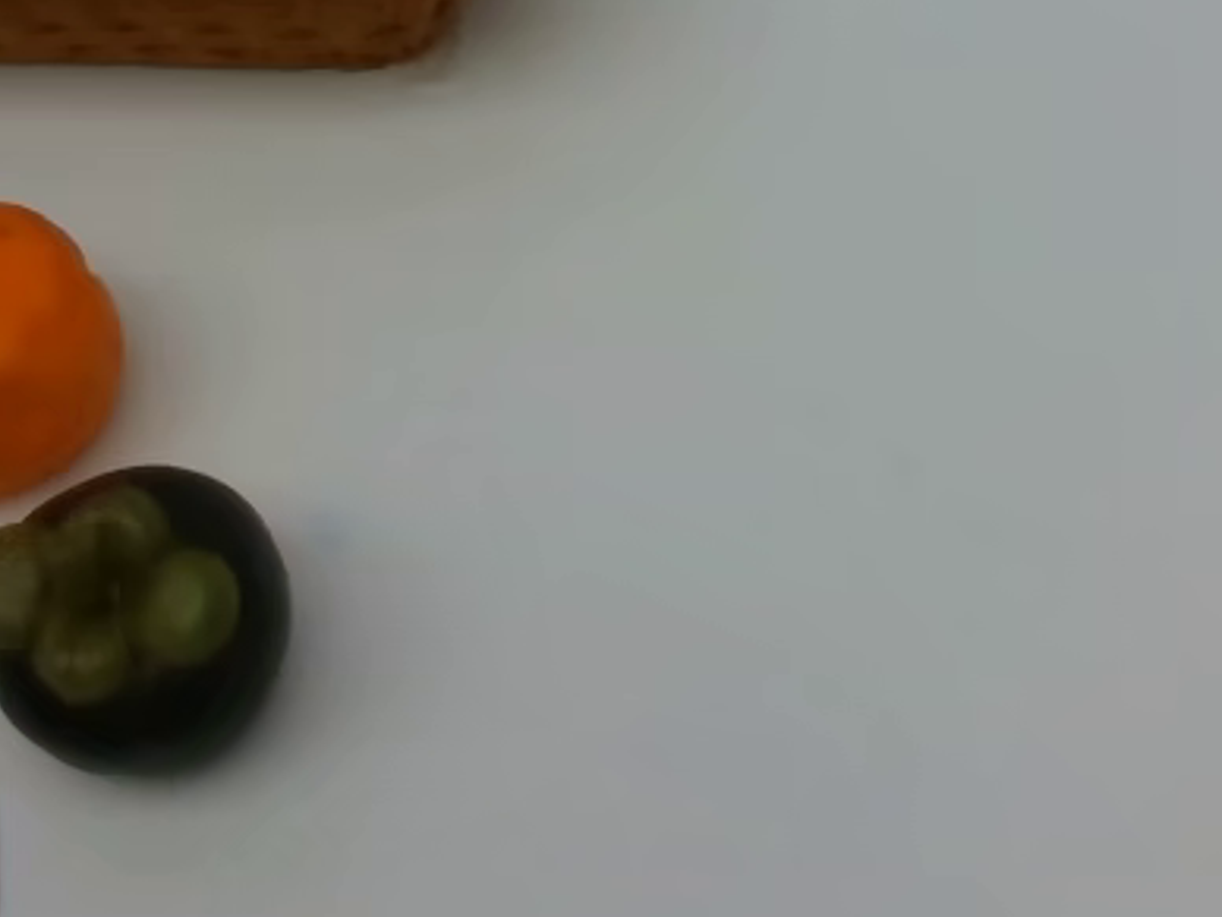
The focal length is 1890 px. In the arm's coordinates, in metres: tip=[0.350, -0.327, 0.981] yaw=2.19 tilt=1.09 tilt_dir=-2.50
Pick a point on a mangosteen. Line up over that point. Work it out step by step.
Mangosteen: pixel (137, 616)
Where the gripper would land: below the image
Offset right in the image ≈ -0.098 m
Offset up in the image ≈ 0.130 m
Image right, in the arm's axes = (cos(yaw), sin(yaw)) = (cos(2.19), sin(2.19)) = (-0.580, 0.814)
Image up, in the arm's axes = (-sin(yaw), cos(yaw)) = (-0.814, -0.580)
Move = offset right × image right + offset up × image up = -0.098 × (-0.580, 0.814) + 0.130 × (-0.814, -0.580) = (-0.049, -0.155) m
Target = tip + move = (0.350, -0.327) + (-0.049, -0.155) = (0.301, -0.482) m
Length of the move = √((-0.049)² + (-0.155)²) = 0.163 m
Lined up to begin with (within 0.02 m)? 0.163 ≥ 0.02, so no
